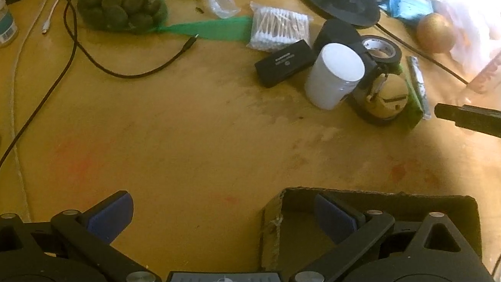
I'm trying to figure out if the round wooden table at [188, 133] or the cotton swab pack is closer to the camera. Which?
The round wooden table, I think.
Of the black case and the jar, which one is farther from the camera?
Probably the black case.
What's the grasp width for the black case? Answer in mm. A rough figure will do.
That'd be about 32 millimeters.
